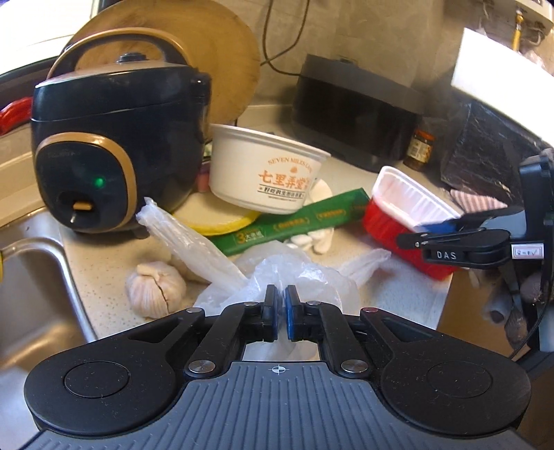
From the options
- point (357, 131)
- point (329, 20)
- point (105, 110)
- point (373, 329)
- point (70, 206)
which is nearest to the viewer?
point (373, 329)

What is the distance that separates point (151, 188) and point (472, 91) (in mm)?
678

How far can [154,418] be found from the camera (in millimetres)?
38

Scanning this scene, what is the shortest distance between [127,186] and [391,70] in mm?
845

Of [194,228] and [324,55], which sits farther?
[324,55]

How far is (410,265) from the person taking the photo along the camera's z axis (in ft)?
1.067

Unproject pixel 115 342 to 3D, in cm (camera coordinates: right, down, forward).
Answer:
(-5.0, 3.5, 6.0)

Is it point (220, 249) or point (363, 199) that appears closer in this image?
point (220, 249)

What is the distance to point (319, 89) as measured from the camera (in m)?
0.555

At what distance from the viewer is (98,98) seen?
0.492 feet

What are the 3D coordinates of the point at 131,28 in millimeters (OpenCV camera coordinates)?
(-159, -211, 177)

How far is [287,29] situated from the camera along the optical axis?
590mm

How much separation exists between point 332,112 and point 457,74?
0.342 meters

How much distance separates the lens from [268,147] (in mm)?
239

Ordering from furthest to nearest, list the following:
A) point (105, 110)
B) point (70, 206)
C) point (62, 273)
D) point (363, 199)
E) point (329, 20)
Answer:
point (329, 20), point (363, 199), point (62, 273), point (70, 206), point (105, 110)

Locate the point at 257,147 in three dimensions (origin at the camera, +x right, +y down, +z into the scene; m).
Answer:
(-0.023, -0.076, 0.239)

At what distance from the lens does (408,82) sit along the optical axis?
66.2 centimetres

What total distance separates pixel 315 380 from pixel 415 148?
2.518 feet

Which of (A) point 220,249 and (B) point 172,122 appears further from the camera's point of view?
(A) point 220,249

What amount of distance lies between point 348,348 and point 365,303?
21.2 cm

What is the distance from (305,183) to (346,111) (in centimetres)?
35.9

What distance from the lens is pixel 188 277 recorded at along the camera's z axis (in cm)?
22.9

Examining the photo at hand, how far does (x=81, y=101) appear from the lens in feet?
0.473
